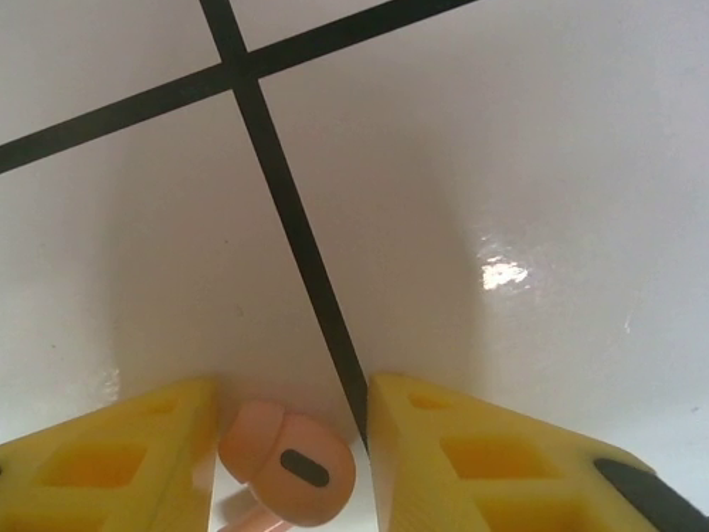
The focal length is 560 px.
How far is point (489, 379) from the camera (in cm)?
9.2
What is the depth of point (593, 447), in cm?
6.5
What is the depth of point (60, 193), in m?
0.09
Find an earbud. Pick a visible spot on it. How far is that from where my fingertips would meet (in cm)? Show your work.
Where the fingertips would meet: at (292, 404), depth ≈ 9.3 cm
Earbud: at (291, 460), depth ≈ 8.7 cm
Ahead = object depth - fingertip depth = 8.7 - 9.3 = -0.6 cm
Right of the fingertips ≈ 0.0 cm
Down from the fingertips ≈ 0.7 cm
Total distance = √(ahead² + right² + down²) = √((-0.6)² + 0.0² + 0.7²) = 0.9 cm
